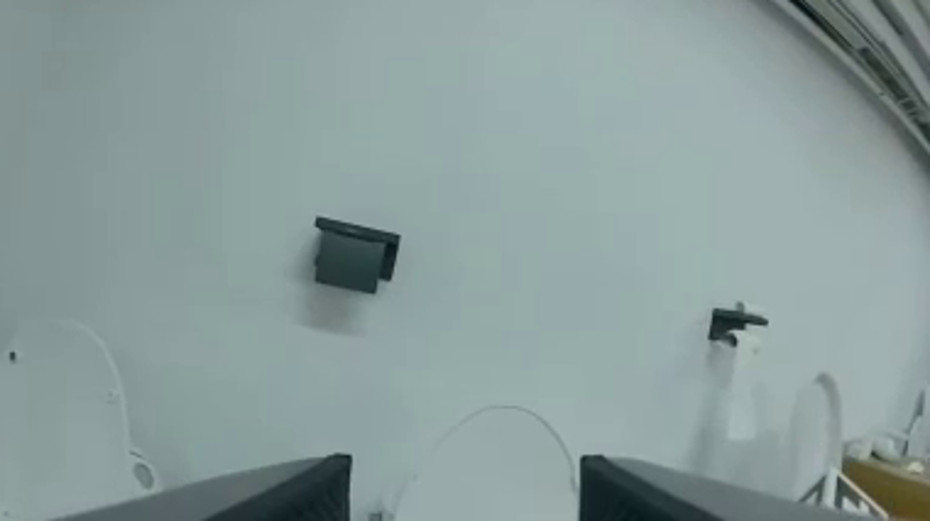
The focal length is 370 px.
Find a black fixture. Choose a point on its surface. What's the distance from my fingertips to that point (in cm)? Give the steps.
Where the fingertips would meet: at (484, 454), depth: about 11.0 cm
Black fixture: at (356, 258), depth: about 72.5 cm
Ahead = object depth - fingertip depth = 72.5 - 11.0 = 61.5 cm
Right of the fingertips: about -21.5 cm
Down from the fingertips: about -10.7 cm
Straight-line distance = sqrt(ahead^2 + right^2 + down^2) = sqrt(61.5^2 + (-21.5)^2 + (-10.7)^2) = 66.0 cm
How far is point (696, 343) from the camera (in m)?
1.001
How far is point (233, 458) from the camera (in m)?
0.769
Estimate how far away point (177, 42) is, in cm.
71.9
